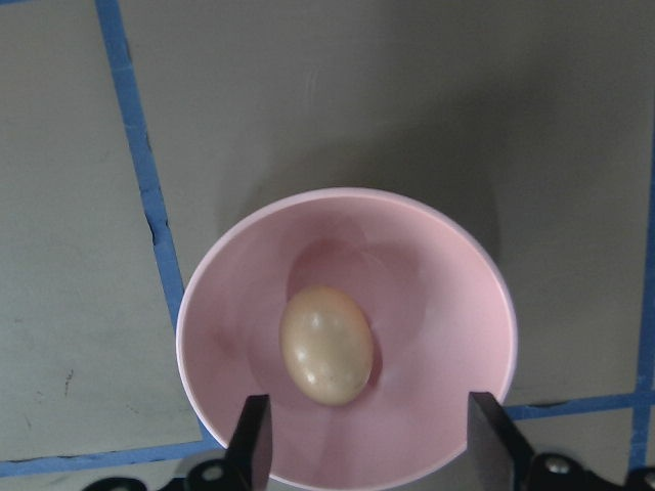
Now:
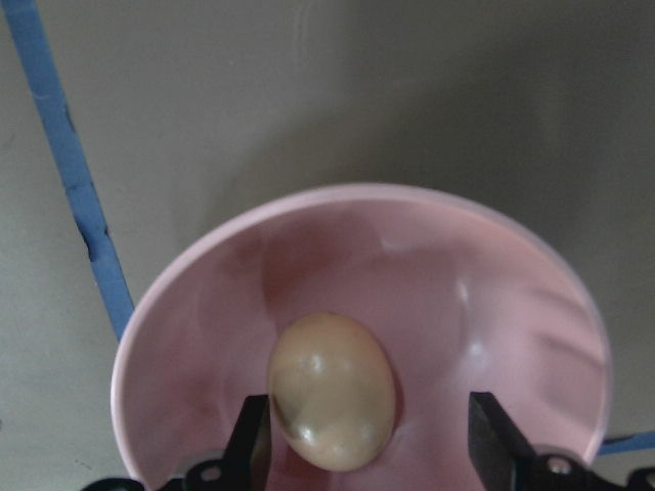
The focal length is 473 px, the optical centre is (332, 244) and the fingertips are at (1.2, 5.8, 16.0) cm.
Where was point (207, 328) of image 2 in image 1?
[238, 293]
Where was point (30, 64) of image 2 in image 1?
[124, 105]
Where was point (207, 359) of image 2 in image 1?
[237, 317]
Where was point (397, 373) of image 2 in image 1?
[376, 335]
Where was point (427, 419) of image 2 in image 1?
[399, 373]
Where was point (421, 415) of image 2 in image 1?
[395, 370]
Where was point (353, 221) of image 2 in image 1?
[346, 217]
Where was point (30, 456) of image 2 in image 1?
[91, 401]
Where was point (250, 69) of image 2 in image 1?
[275, 112]
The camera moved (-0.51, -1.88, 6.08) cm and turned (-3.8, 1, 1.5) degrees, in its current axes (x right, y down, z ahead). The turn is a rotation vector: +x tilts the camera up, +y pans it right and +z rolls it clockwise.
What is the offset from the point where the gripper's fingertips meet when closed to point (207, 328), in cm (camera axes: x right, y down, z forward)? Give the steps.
Match in image 1: (238, 293)
Lens distortion: small
With the camera's turn undone = (238, 293) rotated by (3.8, -1, -1.5) degrees = (231, 264)
Parallax in y = 264 − 328 = -64 px
Pixels from centre = 264 − 244 = 20 px
Depth = (focal length × move down − pixels from centre × move ahead) / parallax = (473 × (-1.88) − 20 × 6.08) / (-64) = (-889.24 − 121.6) / (-64) = -1010.84 / (-64) = 15.8 cm
Right of the camera = (x − centre x) × depth / focal length = (207 − 332) × 15.8 / 473 = -4.2 cm
Down from the camera = (y − centre y) × depth / focal length = (328 − 244) × 15.8 / 473 = 2.8 cm
Offset = (right, down, depth) − fingertips = (-4.2, 2.8, 15.8) − (1.2, 5.8, 16.0) = (-5.4, -3.0, -0.2) cm
Would closing now pinch that exact spot? no
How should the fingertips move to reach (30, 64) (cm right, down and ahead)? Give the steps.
Match in image 1: (124, 105)
Lens distortion: small
With the camera's turn undone = (124, 105) rotated by (3.8, -1, -1.5) degrees = (105, 75)
Parallax in x = 105 − 30 = 75 px
Pixels from centre = 105 − 332 = -227 px
Depth = (focal length × move right − pixels from centre × move ahead) / parallax = (473 × (-0.51) − (-227) × 6.08) / 75 = (-241.23 − (-1380.16)) / 75 = 1138.93 / 75 = 15.2 cm
Right of the camera = (x − centre x) × depth / focal length = (30 − 332) × 15.2 / 473 = -9.7 cm
Down from the camera = (y − centre y) × depth / focal length = (64 − 244) × 15.2 / 473 = -5.8 cm
Offset = (right, down, depth) − fingertips = (-9.7, -5.8, 15.2) − (1.2, 5.8, 16.0) = (-10.9, -11.6, -0.8) cm
Would closing now pinch that exact spot? no
